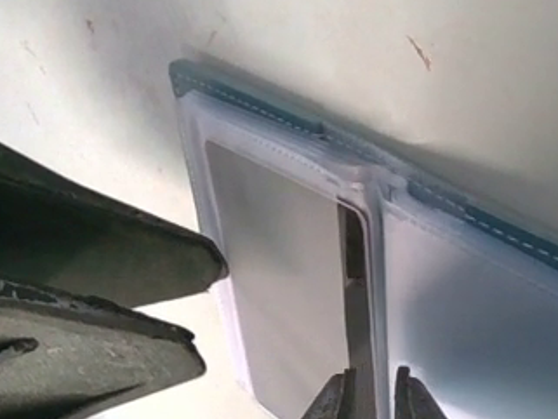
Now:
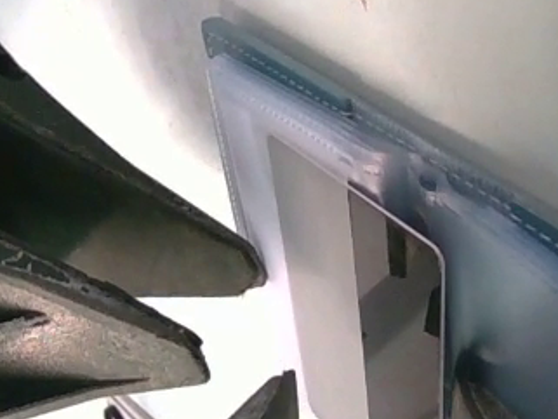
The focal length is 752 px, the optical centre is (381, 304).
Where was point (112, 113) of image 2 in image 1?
[80, 153]
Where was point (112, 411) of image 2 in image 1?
out of view
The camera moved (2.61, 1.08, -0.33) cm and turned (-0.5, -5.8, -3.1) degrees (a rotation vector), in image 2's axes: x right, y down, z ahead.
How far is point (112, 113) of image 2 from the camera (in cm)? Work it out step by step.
Same point in image 1: (80, 153)
Lens distortion: small
Without the rotation = (80, 153) rotated by (0.5, 5.8, 3.1) degrees = (173, 138)
Parallax in x = 173 − 112 = 61 px
Pixels from centre = 173 − 381 = -208 px
Depth = (focal length × move right − pixels from centre × move ahead) / parallax = (752 × 2.61 − (-208) × (-0.33)) / 61 = (1962.72 − 68.64) / 61 = 1894.08 / 61 = 31.1 cm
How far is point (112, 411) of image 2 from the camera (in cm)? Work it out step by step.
Same point in image 1: out of view, so can't triangulate
Depth ≈ 66.1 cm
